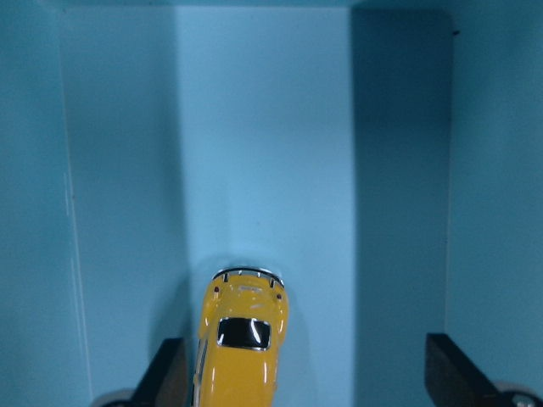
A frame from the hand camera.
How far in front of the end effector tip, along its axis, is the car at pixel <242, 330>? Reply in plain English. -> Projected onto the approach axis, the distance from the fingertips to the car at pixel <242, 330> comes to 1.5in.
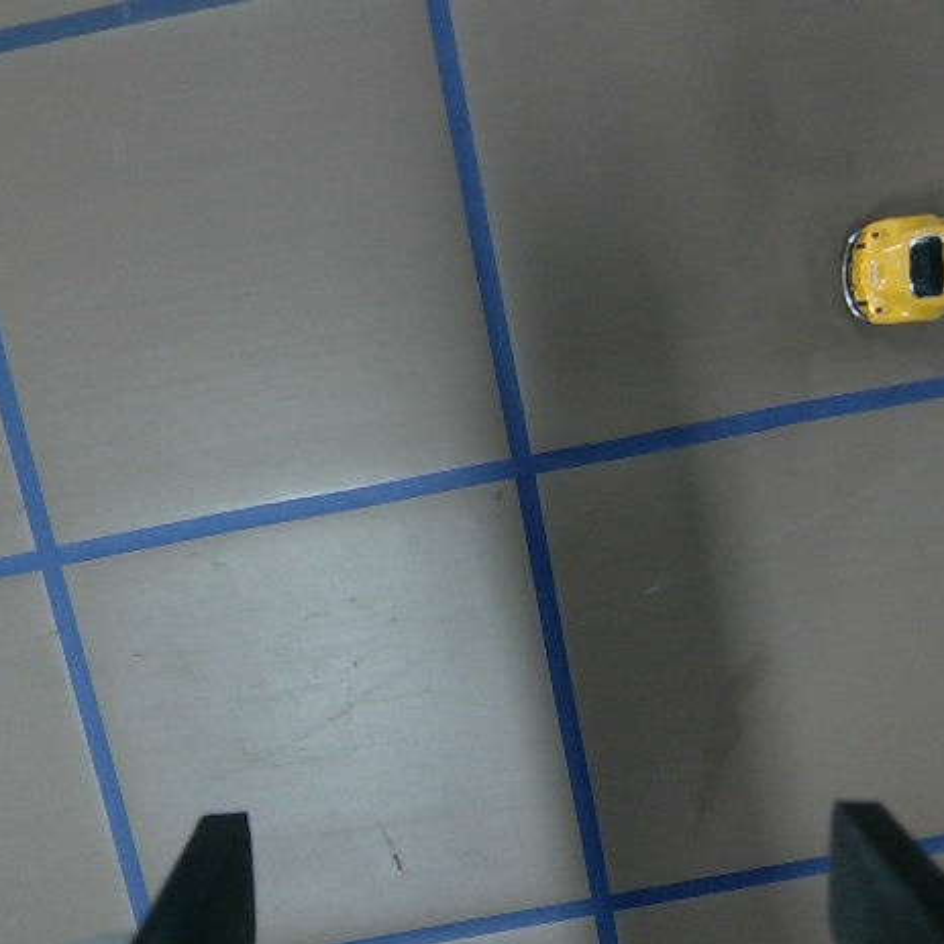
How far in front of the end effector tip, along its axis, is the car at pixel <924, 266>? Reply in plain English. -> Projected onto the approach axis, the distance from the fingertips to the car at pixel <924, 266> comes to 10.7in.
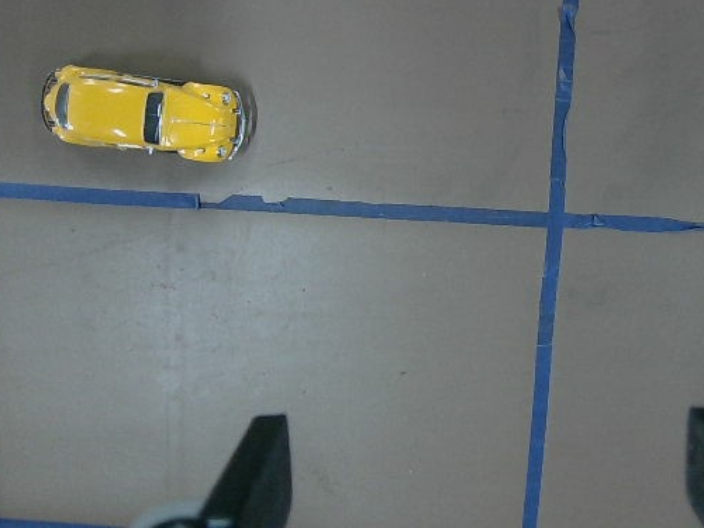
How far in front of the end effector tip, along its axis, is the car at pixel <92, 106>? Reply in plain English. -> Projected onto the approach axis, the distance from the fingertips to the car at pixel <92, 106> comes to 9.0in.
